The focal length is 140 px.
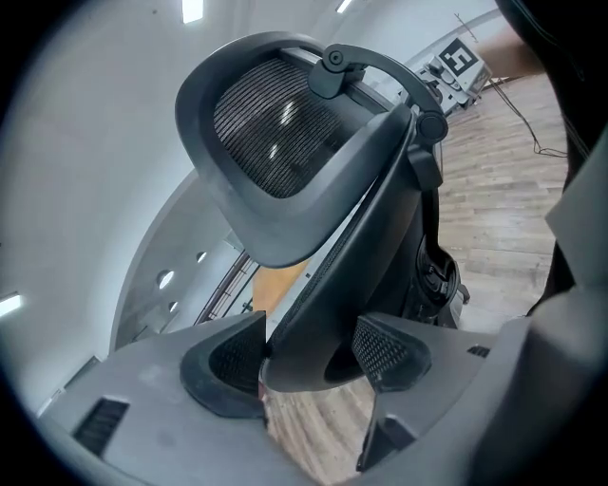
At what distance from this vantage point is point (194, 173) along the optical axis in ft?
4.626

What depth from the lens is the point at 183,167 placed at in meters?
1.310

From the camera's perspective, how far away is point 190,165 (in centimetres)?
133.6
